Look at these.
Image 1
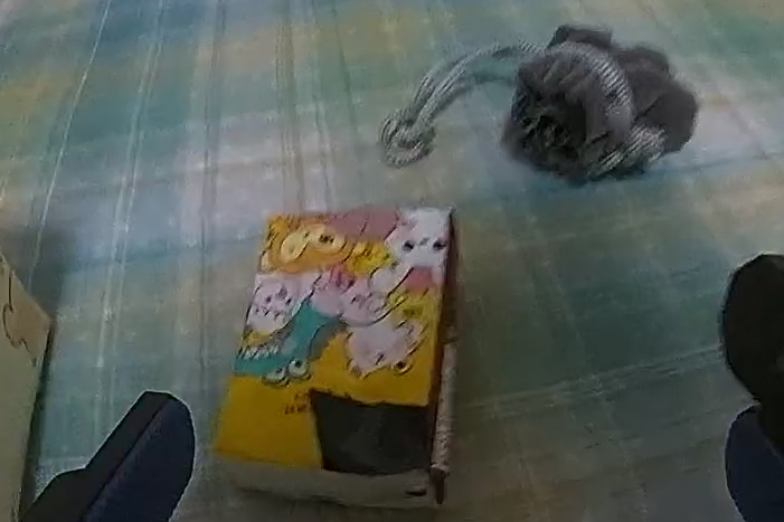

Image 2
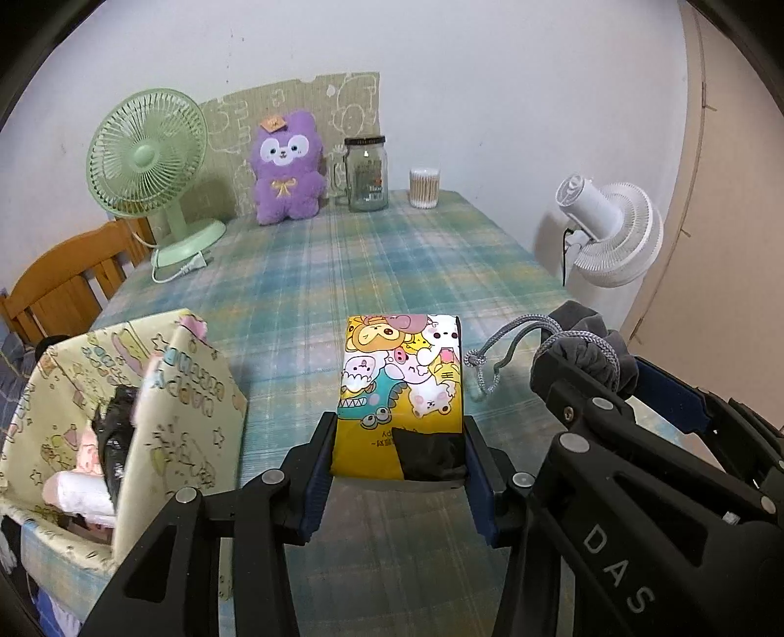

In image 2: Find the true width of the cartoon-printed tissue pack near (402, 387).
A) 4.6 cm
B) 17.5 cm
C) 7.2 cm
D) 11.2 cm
A
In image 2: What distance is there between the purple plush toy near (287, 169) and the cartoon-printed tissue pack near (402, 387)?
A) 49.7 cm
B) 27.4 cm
A
